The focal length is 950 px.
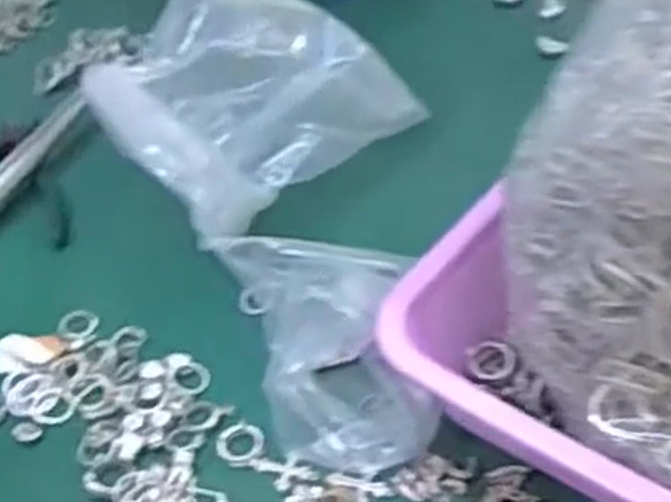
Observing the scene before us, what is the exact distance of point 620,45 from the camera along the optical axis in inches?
15.74

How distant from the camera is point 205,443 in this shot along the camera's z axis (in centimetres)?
50.4

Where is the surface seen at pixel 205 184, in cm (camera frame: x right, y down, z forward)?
(-7.4, -3.8, 55.5)

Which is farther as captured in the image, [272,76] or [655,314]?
[272,76]

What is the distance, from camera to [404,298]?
45.9cm

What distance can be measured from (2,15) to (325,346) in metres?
0.46

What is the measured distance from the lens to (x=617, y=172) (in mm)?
369

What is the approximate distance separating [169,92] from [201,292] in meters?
0.14

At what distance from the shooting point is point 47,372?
21.65 inches

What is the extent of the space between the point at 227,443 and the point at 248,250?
0.350 ft

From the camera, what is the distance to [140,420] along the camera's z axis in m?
0.52

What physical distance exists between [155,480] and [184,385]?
0.06 metres

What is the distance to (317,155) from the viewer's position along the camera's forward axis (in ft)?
2.06

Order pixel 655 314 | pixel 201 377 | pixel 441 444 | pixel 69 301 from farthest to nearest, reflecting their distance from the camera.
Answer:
pixel 69 301 → pixel 201 377 → pixel 441 444 → pixel 655 314

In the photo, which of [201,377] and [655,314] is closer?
[655,314]

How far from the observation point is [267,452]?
0.49m

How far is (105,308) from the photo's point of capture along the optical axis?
0.59 meters

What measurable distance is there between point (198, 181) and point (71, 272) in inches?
4.74

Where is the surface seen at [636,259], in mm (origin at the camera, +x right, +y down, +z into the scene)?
(122, 3, 378)

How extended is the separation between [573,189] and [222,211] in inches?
9.88

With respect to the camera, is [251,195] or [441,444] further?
[251,195]

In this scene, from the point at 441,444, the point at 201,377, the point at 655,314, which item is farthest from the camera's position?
the point at 201,377

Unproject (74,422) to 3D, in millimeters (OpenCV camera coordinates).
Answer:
(-143, 95, 526)
